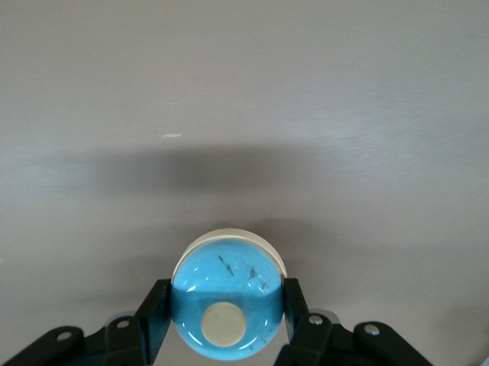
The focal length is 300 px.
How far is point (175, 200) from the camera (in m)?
0.19
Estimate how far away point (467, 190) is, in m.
0.17
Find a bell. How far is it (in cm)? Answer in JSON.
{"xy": [228, 306], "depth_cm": 12.6}
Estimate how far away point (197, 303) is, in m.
0.13
